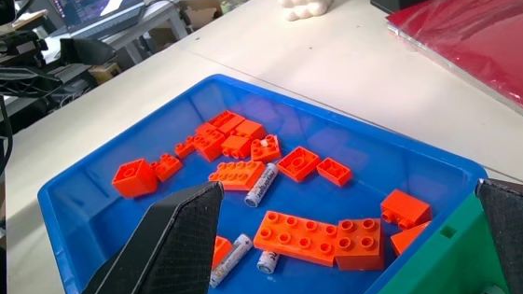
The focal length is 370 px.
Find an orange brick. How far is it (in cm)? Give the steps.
Position in the image: (289, 235)
Endpoints: (259, 228), (333, 246)
Size in the image = √((333 − 259)² + (246 − 228)²) = 76 px
True size ≈ 5.7 cm
Distance = focal length × true size ÷ size in the image = 370 × 5.7 ÷ 76 = 27.8 cm
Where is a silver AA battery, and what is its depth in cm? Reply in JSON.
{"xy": [262, 186], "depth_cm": 33.6}
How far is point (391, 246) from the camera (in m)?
0.255
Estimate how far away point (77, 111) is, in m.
0.742
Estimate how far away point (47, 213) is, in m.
0.339
